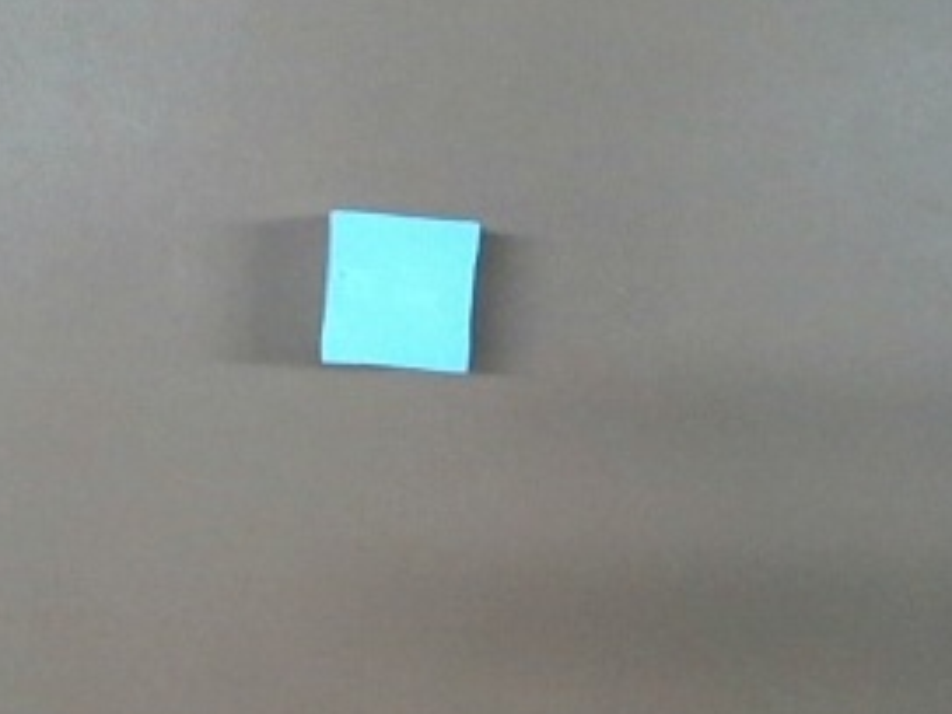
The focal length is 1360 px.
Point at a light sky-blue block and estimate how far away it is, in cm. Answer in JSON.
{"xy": [400, 267], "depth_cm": 53.7}
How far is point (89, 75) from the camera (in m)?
0.58
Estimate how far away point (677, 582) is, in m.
0.62
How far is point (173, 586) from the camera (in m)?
0.62
